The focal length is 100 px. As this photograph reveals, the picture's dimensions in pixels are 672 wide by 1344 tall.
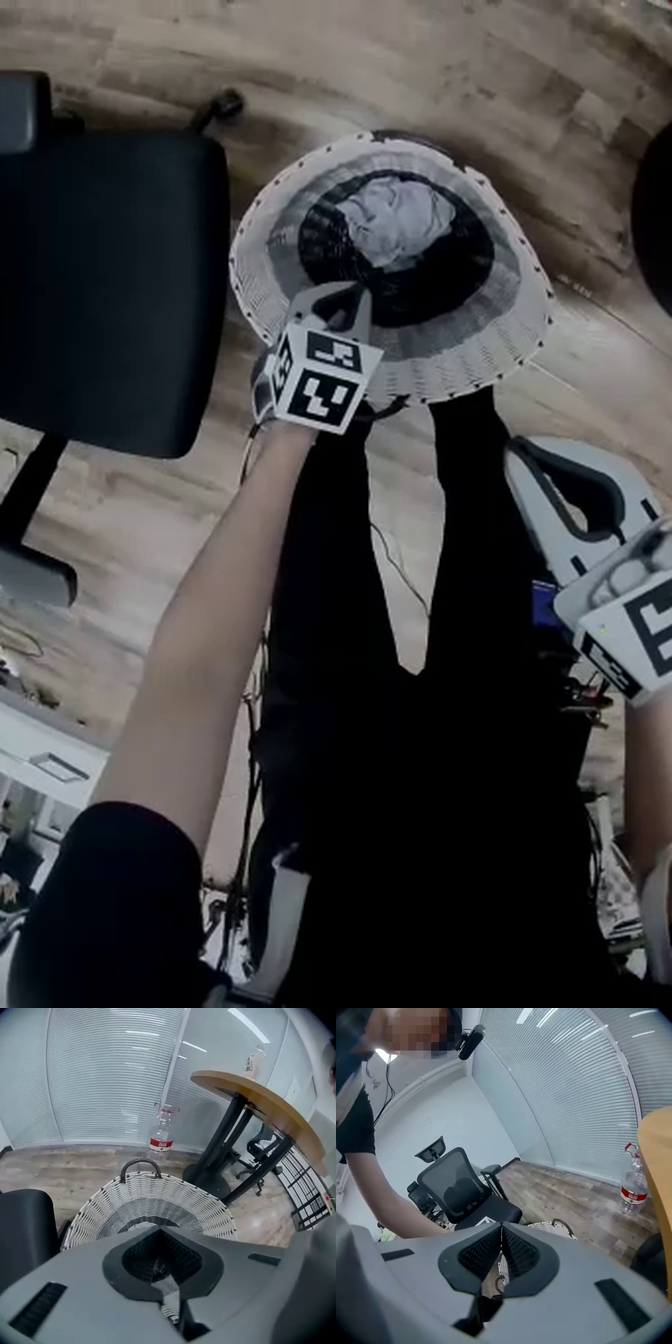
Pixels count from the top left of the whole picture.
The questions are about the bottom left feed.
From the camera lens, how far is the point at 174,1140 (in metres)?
1.150

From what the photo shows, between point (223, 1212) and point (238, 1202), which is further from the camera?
point (238, 1202)

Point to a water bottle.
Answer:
[159,1136]

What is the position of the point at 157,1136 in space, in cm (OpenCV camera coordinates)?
(-8.0, -32.8, 77.9)

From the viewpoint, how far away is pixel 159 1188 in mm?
344

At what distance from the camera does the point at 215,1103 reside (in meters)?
0.880

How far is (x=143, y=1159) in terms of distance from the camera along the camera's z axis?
0.827 feet

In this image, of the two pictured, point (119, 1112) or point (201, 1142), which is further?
point (201, 1142)

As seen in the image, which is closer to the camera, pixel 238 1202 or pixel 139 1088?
pixel 139 1088

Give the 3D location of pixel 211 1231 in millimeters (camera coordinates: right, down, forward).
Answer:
(168, 207, 333)

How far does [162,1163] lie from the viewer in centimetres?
102.1

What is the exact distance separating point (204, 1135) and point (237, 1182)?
2.455ft

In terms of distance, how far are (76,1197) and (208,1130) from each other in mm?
1478

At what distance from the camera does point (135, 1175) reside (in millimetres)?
282

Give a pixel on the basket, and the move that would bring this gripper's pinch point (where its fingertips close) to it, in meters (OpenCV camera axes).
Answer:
(145, 1199), offset (-0.087, 0.040, 0.274)

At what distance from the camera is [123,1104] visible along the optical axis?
28.79 inches

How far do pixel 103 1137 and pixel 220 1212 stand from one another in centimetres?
120.4

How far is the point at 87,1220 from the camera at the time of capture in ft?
0.634

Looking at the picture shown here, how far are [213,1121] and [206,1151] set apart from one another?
66.0 centimetres
